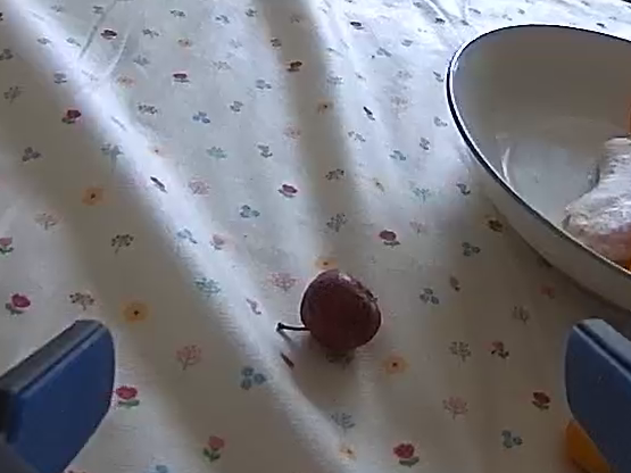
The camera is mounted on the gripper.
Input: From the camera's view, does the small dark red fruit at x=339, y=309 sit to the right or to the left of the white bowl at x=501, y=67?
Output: left
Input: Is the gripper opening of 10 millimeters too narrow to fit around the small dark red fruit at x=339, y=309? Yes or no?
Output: yes
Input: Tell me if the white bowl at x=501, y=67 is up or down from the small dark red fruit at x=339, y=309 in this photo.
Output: up
